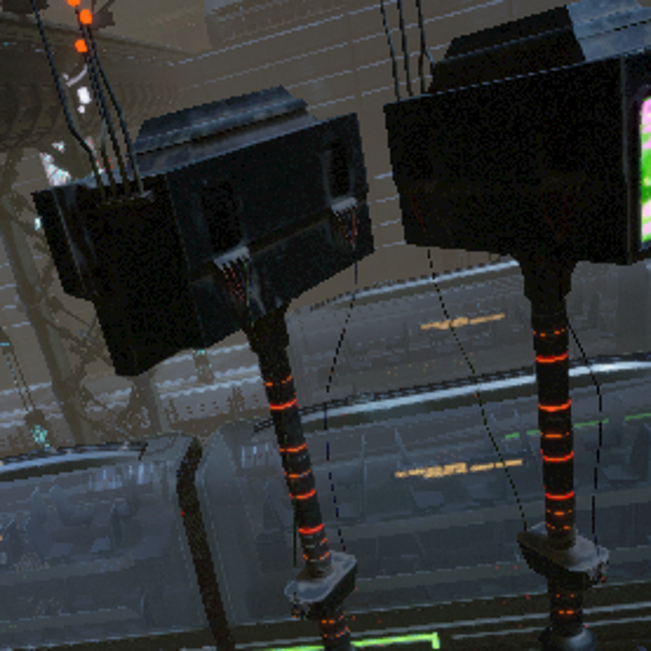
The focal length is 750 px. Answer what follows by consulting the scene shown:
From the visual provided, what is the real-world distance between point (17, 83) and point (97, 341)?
714 cm

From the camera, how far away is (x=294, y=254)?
653 cm

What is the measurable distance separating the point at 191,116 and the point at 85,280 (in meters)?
1.42

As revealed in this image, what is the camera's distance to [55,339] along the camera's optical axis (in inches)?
887

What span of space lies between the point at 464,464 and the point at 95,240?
273 inches

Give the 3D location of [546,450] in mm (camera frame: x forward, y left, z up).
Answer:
(7112, -1997, -1205)

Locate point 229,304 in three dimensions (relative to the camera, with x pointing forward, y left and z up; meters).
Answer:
(5.80, 0.76, 0.12)

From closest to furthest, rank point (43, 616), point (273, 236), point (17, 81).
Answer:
point (273, 236)
point (43, 616)
point (17, 81)

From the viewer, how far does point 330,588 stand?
24.2 feet

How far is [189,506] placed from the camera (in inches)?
469

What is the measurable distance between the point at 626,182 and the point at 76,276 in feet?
12.4

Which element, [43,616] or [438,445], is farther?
[438,445]

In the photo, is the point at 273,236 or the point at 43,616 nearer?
the point at 273,236

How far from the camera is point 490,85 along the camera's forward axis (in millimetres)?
6065

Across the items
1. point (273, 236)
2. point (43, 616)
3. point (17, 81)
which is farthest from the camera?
point (17, 81)

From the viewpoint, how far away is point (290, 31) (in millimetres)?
32343

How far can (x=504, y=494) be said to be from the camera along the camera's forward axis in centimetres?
1142

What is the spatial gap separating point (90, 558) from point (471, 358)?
31.4 ft

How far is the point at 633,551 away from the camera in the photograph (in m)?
11.3

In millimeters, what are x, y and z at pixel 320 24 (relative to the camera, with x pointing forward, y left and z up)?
(32265, 476, 11105)

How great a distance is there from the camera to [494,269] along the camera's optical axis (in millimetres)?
17948

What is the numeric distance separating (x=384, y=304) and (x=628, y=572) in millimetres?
23843
